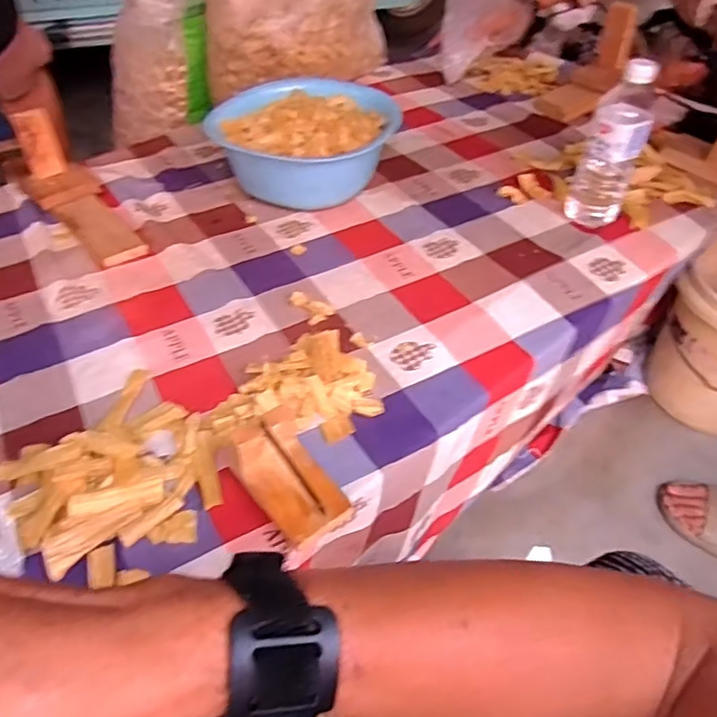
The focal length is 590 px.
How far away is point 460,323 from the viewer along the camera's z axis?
695 millimetres

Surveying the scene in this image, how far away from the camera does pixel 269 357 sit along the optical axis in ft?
2.108

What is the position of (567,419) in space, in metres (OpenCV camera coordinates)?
(0.367, 0.107, 1.052)

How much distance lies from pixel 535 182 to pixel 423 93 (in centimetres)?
38.4

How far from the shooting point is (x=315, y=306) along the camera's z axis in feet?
2.316

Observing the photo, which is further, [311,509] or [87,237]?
[87,237]

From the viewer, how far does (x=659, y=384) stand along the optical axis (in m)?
1.112

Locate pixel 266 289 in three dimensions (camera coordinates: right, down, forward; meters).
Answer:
(-0.116, -0.087, 0.739)

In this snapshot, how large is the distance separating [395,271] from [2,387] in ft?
1.571

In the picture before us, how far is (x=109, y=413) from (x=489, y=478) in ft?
1.627

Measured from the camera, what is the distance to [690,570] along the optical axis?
0.873 m

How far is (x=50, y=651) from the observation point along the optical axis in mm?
164

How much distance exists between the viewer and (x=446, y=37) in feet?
3.761

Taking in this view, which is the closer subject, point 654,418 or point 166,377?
point 166,377

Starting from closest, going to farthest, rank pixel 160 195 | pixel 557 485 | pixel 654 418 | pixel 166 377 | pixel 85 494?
pixel 85 494 < pixel 166 377 < pixel 160 195 < pixel 557 485 < pixel 654 418

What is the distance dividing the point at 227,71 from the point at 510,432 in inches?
34.62

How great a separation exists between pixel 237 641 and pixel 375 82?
1229 mm

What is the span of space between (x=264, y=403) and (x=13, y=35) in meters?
1.123

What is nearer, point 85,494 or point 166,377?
point 85,494

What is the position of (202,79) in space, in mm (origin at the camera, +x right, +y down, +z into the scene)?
(-335, -597, 1251)

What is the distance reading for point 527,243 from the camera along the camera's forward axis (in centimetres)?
81.6

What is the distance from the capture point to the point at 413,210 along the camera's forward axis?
2.860 ft

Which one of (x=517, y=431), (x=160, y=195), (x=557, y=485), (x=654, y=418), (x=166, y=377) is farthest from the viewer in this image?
(x=654, y=418)
